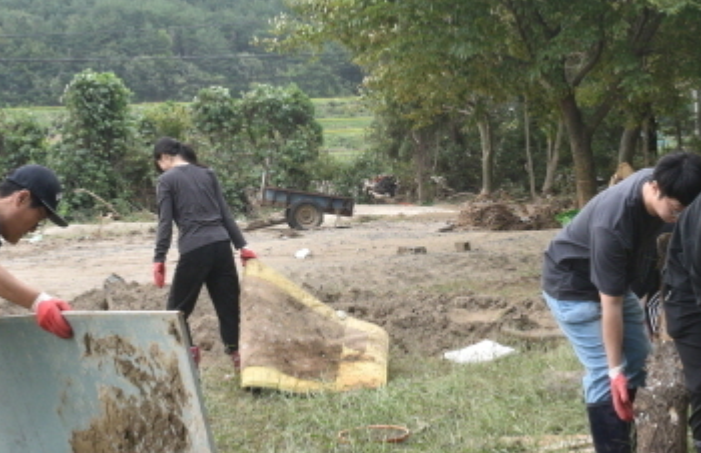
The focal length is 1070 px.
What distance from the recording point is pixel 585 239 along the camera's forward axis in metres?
4.42

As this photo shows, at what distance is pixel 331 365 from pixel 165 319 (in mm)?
3672

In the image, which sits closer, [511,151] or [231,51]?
[511,151]

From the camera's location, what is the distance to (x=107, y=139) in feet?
82.8

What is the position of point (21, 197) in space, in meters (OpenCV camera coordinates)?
(-1.28, -0.11, 4.22)

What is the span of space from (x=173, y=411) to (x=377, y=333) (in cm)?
402

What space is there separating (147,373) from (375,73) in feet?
47.7

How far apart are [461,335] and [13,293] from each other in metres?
5.24

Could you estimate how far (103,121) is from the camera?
81.6 feet

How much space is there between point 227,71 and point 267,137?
100 feet

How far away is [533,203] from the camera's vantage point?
2245 cm

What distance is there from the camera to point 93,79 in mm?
24437

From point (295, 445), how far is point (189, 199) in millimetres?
2557

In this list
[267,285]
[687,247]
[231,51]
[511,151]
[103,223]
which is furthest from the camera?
[231,51]

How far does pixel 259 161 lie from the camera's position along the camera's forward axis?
27.2 m

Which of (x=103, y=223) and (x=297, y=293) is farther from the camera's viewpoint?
(x=103, y=223)

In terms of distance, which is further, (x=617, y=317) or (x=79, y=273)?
(x=79, y=273)

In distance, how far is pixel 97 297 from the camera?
1009 centimetres

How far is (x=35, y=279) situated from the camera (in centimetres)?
1405

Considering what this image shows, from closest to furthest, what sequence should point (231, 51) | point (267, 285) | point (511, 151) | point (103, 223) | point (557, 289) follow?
point (557, 289) → point (267, 285) → point (103, 223) → point (511, 151) → point (231, 51)

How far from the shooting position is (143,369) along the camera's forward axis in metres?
3.86

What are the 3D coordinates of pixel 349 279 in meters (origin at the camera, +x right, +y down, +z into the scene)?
(-0.01, 0.58, 11.82)

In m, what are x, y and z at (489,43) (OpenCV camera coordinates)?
(1.55, -2.04, 11.84)
